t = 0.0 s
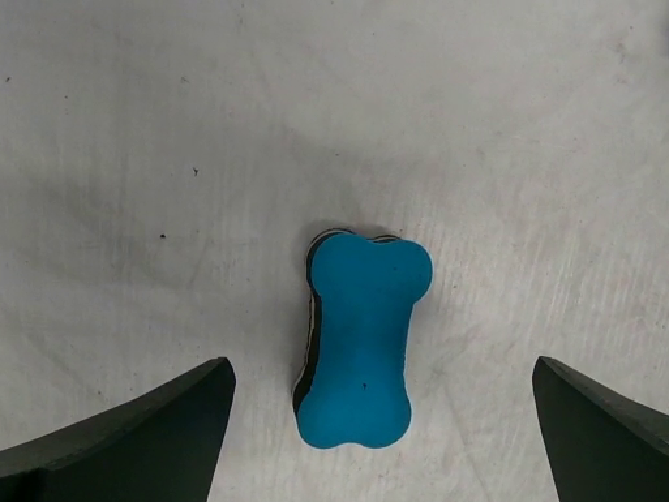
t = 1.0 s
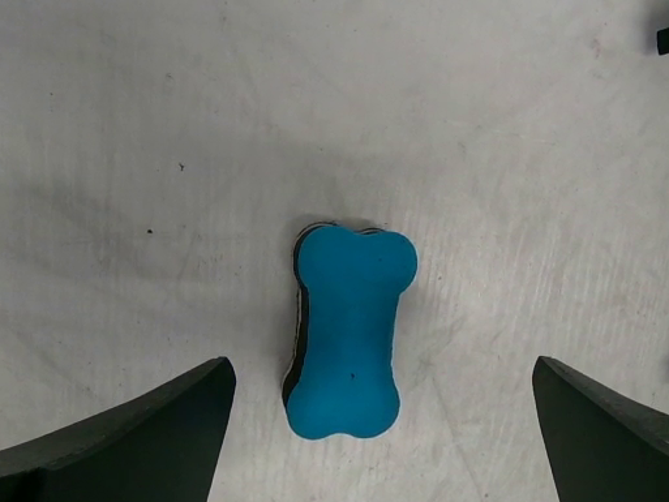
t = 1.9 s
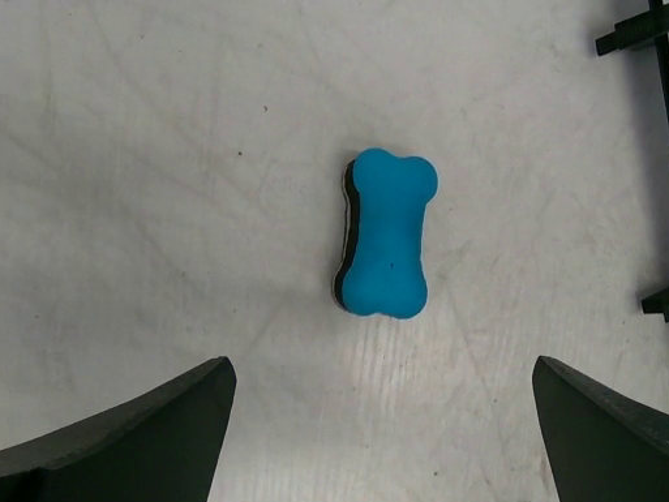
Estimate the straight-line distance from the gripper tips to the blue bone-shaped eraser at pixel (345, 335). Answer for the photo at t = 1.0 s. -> roughly 2.2 cm
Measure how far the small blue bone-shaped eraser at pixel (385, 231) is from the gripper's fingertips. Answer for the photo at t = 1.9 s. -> Around 8.4 cm, I'd say.
